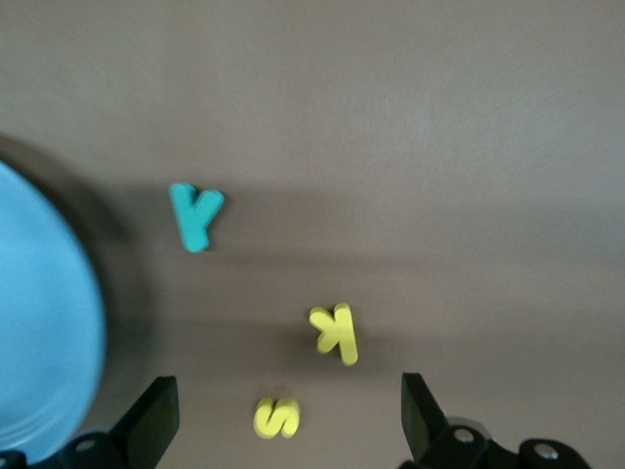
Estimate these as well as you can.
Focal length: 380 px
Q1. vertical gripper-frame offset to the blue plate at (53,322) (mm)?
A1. 14 millimetres up

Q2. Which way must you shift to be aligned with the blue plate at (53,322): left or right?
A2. left

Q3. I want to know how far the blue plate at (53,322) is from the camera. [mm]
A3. 200 millimetres

